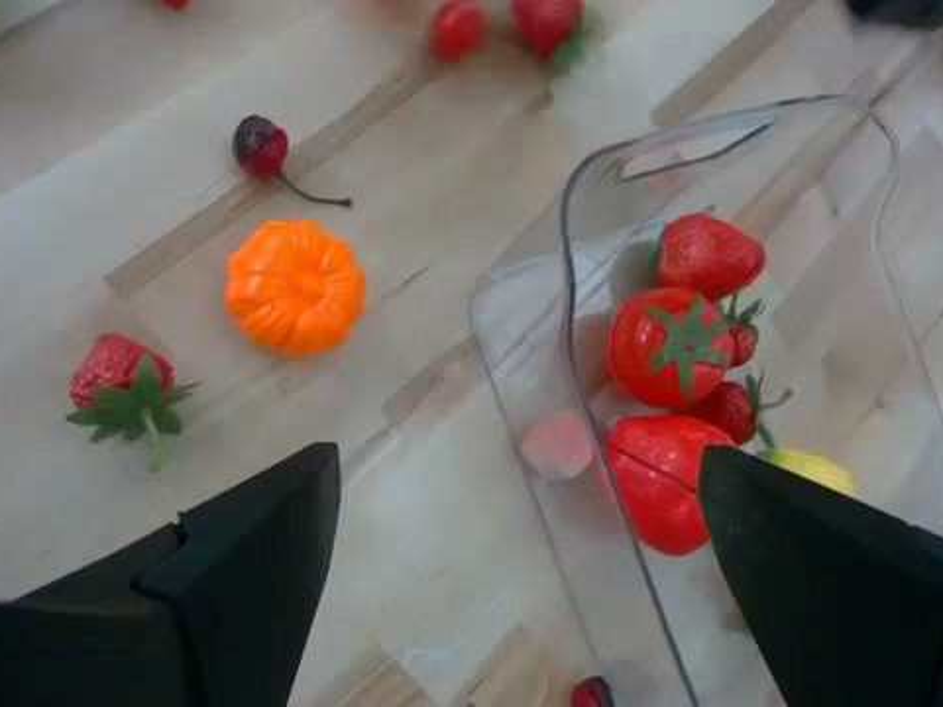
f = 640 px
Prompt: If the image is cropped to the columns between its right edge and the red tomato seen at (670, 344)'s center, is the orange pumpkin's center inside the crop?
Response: no

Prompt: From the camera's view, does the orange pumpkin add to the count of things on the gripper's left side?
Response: yes

